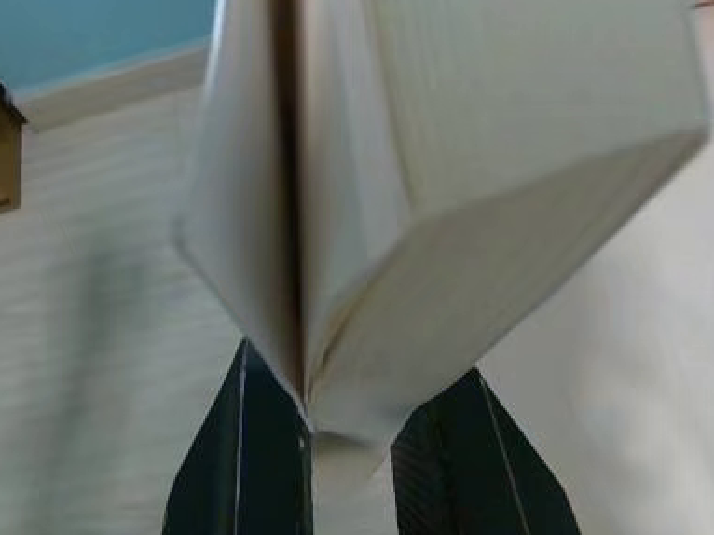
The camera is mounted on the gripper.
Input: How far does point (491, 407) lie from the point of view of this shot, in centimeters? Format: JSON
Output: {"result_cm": 7.9}
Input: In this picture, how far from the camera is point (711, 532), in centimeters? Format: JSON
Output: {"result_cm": 30.2}
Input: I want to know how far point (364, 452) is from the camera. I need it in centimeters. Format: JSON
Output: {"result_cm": 8.9}
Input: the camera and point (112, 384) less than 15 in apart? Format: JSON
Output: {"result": false}
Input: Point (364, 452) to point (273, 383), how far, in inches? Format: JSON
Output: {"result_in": 0.7}
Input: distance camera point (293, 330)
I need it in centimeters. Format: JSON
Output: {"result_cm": 6.8}
